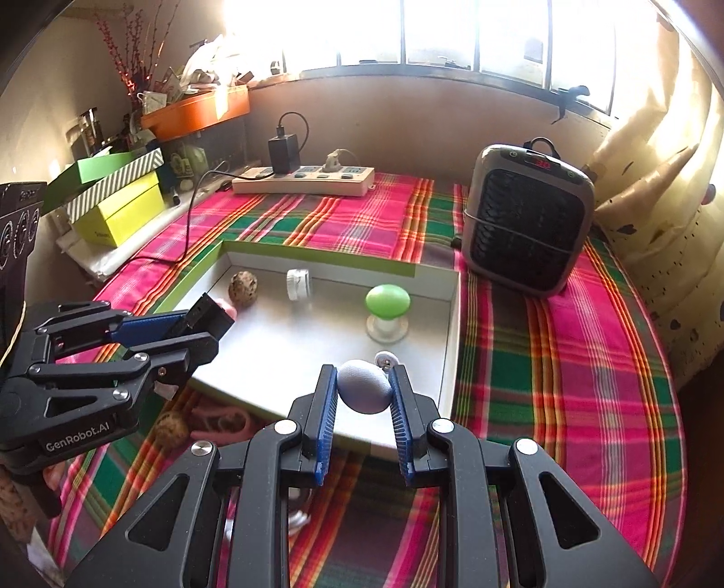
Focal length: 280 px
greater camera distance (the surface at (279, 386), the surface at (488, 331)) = surface at (488, 331)
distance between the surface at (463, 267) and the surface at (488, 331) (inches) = 3.3
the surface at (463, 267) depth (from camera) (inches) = 10.9
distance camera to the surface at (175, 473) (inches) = 2.0
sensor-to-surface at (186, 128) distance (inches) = 15.7
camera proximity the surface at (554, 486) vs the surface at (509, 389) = surface at (554, 486)
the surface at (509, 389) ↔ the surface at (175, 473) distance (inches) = 8.0
